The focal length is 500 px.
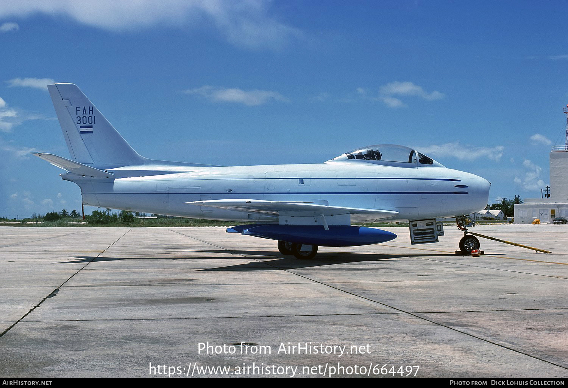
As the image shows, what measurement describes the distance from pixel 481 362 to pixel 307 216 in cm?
1099

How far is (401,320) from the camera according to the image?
6.39 m

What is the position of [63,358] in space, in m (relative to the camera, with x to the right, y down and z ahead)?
(-2.04, 1.52, 4.64)

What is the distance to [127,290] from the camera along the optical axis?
9.19 meters

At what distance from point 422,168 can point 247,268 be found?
7.33 m

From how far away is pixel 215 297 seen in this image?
8.39 m

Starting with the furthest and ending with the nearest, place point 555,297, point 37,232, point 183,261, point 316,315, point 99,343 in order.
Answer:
point 37,232, point 183,261, point 555,297, point 316,315, point 99,343

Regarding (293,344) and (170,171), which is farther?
(170,171)

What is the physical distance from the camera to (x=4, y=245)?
2380 centimetres

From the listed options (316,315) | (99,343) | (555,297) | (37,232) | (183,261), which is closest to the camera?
(99,343)

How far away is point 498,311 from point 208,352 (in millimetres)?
4287

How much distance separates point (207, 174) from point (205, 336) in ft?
37.0

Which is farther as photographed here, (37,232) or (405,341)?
(37,232)

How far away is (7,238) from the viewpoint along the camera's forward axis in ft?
103

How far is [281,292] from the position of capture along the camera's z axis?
8.88 meters

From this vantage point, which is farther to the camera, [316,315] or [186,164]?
[186,164]

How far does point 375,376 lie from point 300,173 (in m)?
12.5

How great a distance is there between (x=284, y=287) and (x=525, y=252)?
45.6 ft

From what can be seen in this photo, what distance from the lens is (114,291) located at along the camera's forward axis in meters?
9.09

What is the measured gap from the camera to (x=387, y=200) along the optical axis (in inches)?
645

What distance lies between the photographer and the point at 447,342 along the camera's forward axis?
5270mm

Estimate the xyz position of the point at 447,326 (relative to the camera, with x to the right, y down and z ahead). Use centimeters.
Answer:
(197, 160, 606)

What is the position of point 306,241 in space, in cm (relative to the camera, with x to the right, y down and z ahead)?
(65, 139, 1478)
